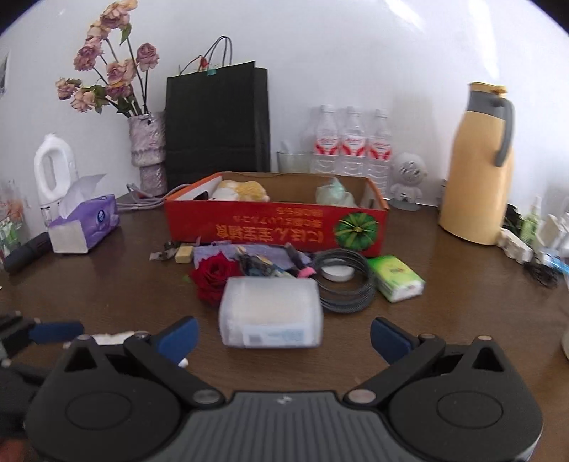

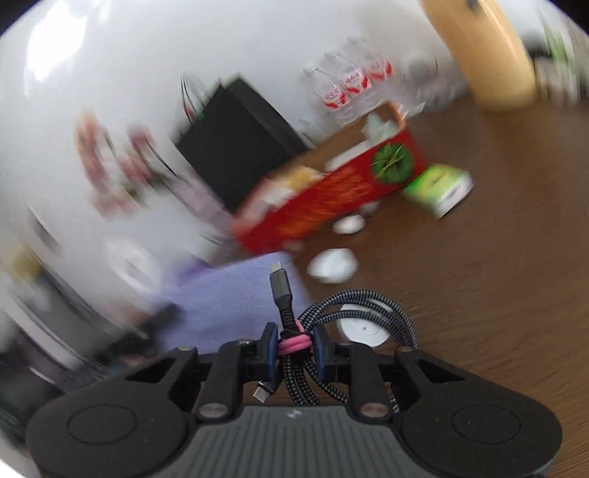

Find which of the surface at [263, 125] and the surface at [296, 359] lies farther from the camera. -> The surface at [263, 125]
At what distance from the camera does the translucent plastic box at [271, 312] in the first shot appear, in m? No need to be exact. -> Roughly 0.21 m
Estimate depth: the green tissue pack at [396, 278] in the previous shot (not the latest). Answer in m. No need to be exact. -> Roughly 0.29 m
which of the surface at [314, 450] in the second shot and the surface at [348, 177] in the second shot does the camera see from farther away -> The surface at [348, 177] in the second shot
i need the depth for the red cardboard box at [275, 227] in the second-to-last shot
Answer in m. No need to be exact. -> Roughly 0.37 m
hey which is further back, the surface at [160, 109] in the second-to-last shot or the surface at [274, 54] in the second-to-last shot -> The surface at [160, 109] in the second-to-last shot
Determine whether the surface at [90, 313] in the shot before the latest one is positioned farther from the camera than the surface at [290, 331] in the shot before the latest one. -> Yes
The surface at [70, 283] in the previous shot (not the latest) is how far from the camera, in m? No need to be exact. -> Roughly 0.30 m
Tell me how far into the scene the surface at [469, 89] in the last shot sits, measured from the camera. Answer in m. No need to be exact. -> Roughly 0.42 m
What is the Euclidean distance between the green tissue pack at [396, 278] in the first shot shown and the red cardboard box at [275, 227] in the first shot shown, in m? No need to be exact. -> Roughly 0.18 m
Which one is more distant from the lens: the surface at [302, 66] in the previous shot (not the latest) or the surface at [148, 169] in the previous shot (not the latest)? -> The surface at [148, 169] in the previous shot (not the latest)
